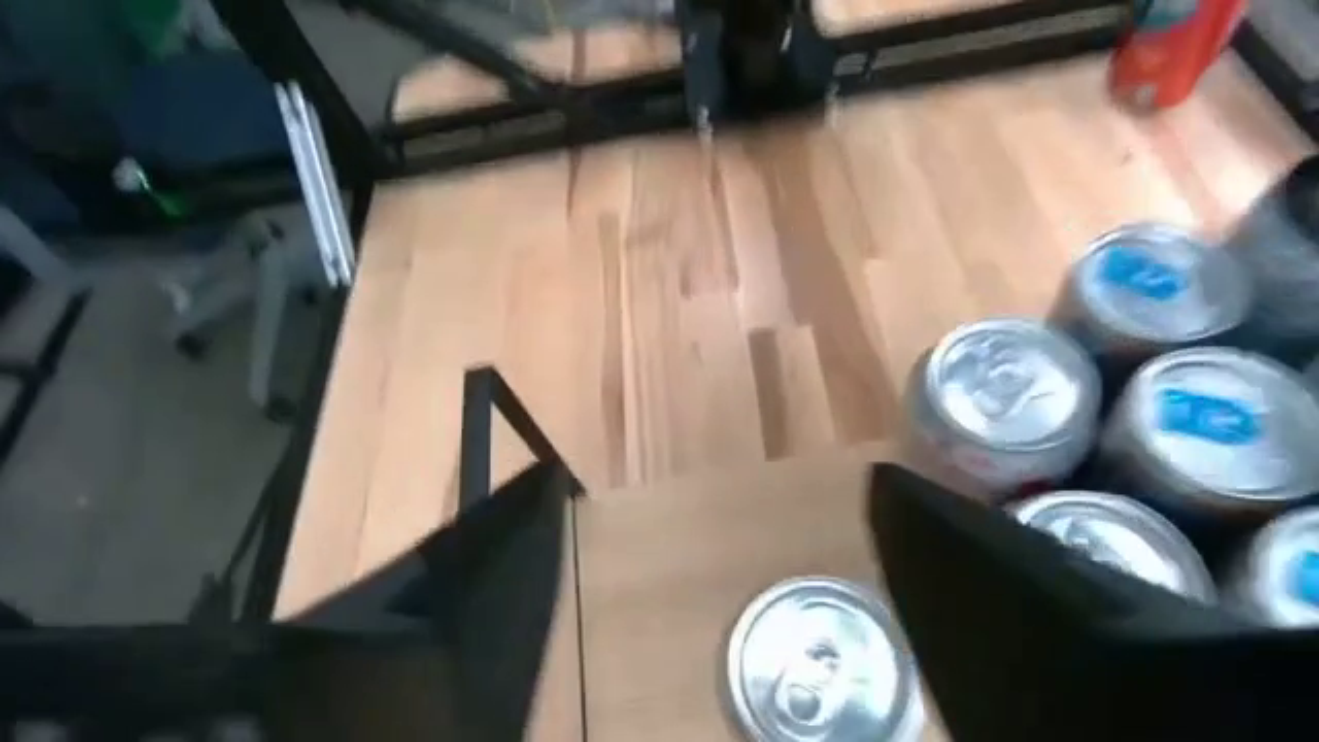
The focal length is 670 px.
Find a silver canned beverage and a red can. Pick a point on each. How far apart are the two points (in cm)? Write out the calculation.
Silver canned beverage: at (1004, 380), depth ≈ 23.4 cm
Red can: at (1175, 42), depth ≈ 45.8 cm
Gap in the image plane ≈ 32.8 cm
Depth gap = 45.8 - 23.4 = 22.4 cm
Straight-line distance = sqrt(gap in the image plane^2 + depth gap^2) = sqrt(32.8^2 + 22.4^2) = 39.7 cm
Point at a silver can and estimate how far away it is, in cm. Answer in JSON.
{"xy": [1101, 524], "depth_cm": 20.2}
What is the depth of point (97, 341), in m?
1.80
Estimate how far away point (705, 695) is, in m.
0.31
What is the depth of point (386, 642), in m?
0.05
